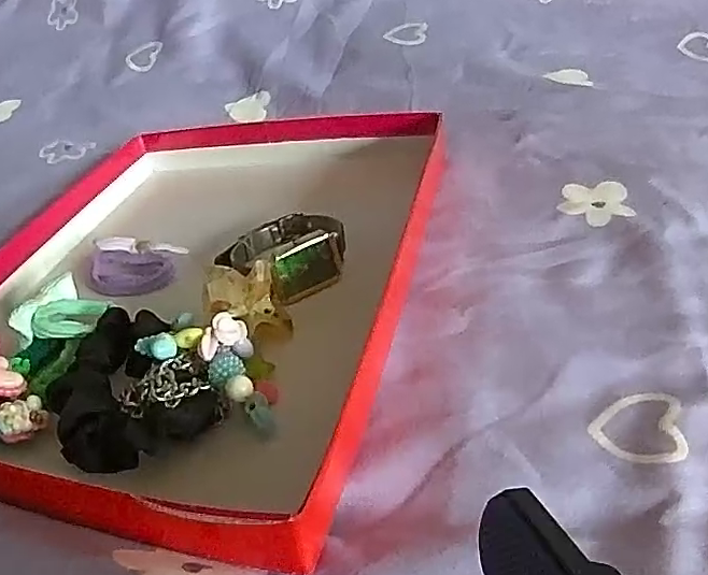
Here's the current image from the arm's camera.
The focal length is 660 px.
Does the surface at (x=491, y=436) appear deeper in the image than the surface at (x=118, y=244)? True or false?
False
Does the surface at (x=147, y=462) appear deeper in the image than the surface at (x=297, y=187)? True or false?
False
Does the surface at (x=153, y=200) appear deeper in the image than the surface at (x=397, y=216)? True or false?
True
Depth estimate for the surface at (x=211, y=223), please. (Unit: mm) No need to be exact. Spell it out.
Three hundred sixty-three millimetres
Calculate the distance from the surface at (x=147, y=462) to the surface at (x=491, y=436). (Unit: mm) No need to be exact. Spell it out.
One hundred fourteen millimetres
